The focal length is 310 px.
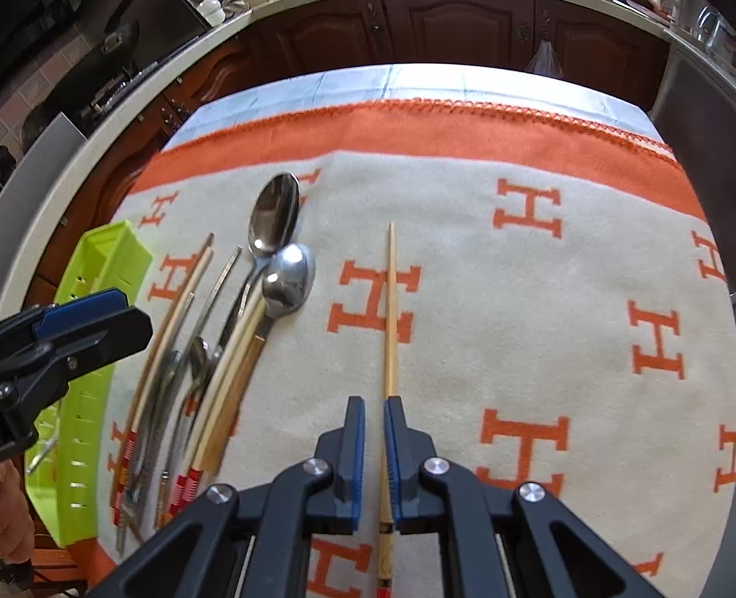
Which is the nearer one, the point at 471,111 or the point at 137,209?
the point at 471,111

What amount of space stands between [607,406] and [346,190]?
0.211 meters

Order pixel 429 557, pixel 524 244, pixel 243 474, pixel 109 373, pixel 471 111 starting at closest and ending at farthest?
pixel 429 557 → pixel 243 474 → pixel 524 244 → pixel 109 373 → pixel 471 111

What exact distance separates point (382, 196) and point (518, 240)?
9.3cm

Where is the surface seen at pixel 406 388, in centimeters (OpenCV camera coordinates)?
(1.9, 4.4, 14.6)

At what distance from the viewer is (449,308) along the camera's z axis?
16.0 centimetres

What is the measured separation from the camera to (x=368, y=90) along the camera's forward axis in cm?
28.6

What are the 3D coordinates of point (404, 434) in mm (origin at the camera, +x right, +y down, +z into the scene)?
(12, 43, 93)

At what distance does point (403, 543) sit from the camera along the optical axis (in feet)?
0.369

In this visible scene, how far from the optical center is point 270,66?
2.280 feet

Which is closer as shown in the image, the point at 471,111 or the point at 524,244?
the point at 524,244

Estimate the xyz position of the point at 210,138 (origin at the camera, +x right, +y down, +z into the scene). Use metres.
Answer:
(-0.194, -0.204, 0.314)

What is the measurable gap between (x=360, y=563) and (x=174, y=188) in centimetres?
37.5

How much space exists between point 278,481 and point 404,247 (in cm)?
14.5

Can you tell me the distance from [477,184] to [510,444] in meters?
0.162

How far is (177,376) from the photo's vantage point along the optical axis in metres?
0.177

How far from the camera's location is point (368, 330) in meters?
0.164

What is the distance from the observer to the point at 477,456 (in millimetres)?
125

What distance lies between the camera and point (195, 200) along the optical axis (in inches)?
10.16

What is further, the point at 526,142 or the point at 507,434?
the point at 526,142

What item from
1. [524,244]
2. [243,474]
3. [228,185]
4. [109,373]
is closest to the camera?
[243,474]

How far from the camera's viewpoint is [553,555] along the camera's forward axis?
0.038m

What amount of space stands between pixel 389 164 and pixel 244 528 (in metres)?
0.227
